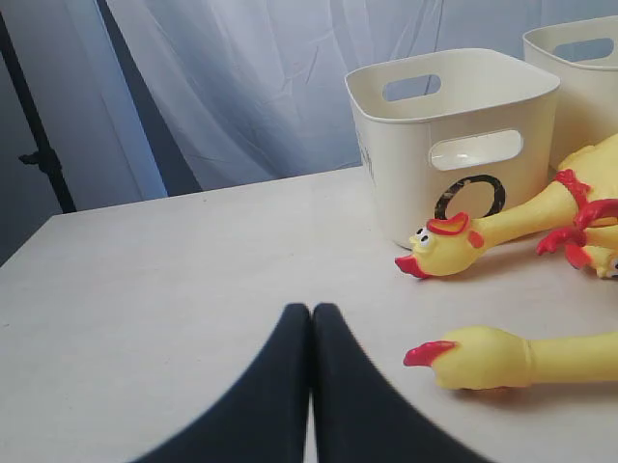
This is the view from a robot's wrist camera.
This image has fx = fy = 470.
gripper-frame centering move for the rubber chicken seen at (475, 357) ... right 10.0cm / down 11.5cm
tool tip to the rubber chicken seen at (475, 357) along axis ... 14.0cm
